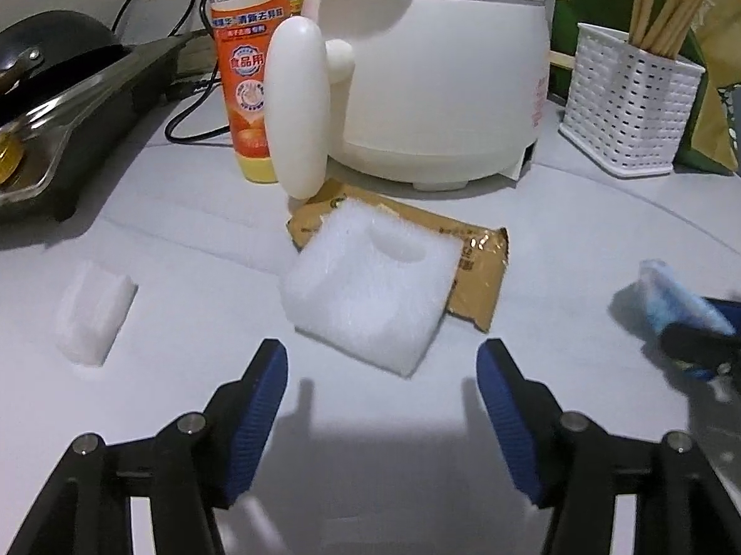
> Taking the top-left corner as the origin, which would have the maximum y pixel coordinate, the large white foam block at 370,284 or the yellow detergent bottle at 241,10?
the large white foam block
> Which is horizontally closer to the left edge of the image, the brown foil packet at 484,247 or the yellow detergent bottle at 241,10?
the yellow detergent bottle
> Does the brown foil packet at 484,247 come after or before the image centre in a right-to-left scan?
before
